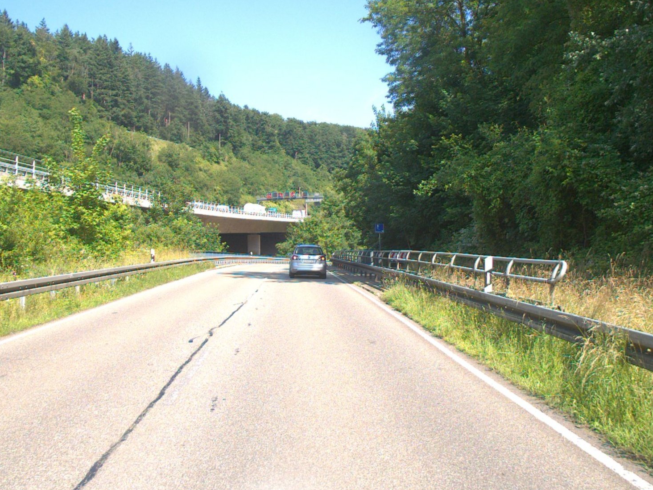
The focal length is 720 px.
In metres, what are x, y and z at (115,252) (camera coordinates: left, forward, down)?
(10.40, 35.29, 0.36)

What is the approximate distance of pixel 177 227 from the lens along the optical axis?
5144 centimetres

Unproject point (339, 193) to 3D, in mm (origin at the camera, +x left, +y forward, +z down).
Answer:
(-1372, 75560, -5131)

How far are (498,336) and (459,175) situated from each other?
474 inches

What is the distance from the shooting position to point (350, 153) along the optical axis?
76336 millimetres

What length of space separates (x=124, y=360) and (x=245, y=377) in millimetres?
2051

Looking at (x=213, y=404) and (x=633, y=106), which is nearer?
(x=213, y=404)

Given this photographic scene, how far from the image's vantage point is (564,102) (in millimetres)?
22853

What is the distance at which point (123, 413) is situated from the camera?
646cm

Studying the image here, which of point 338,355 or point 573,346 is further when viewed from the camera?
point 338,355

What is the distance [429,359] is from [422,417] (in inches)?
138

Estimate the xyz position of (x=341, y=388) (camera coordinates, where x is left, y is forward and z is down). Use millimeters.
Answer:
(-159, 7790, 1472)

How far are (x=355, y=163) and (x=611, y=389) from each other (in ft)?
226

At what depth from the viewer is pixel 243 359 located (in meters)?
9.66

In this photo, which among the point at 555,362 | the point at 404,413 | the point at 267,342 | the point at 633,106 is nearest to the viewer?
the point at 404,413

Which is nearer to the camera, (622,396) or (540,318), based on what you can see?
(622,396)

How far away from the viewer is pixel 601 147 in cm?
1788

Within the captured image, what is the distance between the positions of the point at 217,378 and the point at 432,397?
8.17 ft

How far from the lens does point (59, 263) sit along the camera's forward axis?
24.4 meters

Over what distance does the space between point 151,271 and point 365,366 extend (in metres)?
19.3

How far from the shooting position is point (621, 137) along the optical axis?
1863 cm

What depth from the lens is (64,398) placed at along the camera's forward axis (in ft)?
23.5

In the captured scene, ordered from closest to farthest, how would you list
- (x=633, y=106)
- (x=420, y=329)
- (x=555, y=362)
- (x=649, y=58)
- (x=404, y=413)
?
1. (x=404, y=413)
2. (x=555, y=362)
3. (x=420, y=329)
4. (x=649, y=58)
5. (x=633, y=106)
